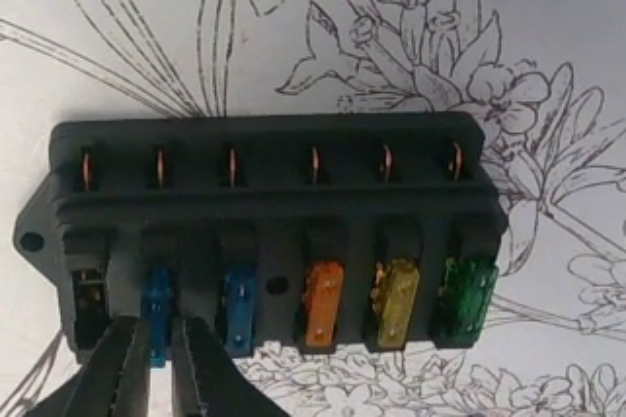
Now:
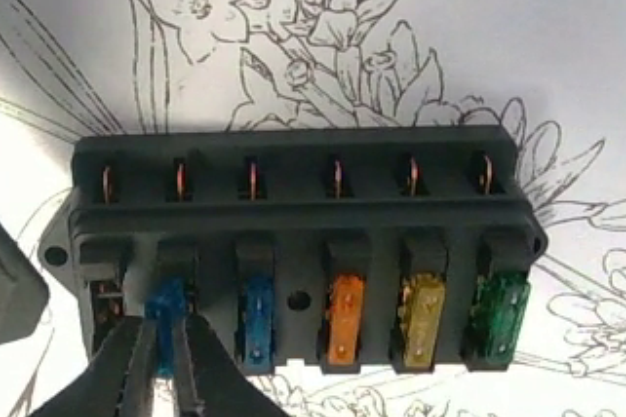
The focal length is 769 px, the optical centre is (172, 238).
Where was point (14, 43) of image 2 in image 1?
out of view
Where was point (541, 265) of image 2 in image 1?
[564, 229]
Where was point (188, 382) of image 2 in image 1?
on the gripper
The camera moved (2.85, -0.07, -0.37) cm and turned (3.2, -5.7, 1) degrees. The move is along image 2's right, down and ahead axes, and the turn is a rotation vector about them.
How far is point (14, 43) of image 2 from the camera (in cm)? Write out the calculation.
Same point in image 1: out of view, so can't triangulate
Estimated depth: about 16.0 cm
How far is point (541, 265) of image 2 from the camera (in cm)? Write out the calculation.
Same point in image 1: (564, 229)
Lens distortion: small
Without the rotation = (564, 229) rotated by (-3.2, 5.7, -1) degrees = (666, 265)
Parallax in x = 666 - 541 = 125 px
Pixels from centre = 666 - 172 = 494 px
Depth = (focal length * move right - pixels from centre * move ahead) / parallax = (769 * 2.85 - 494 * (-0.37)) / 125 = (2191.65 - (-182.78)) / 125 = 2374.43 / 125 = 19.0 cm
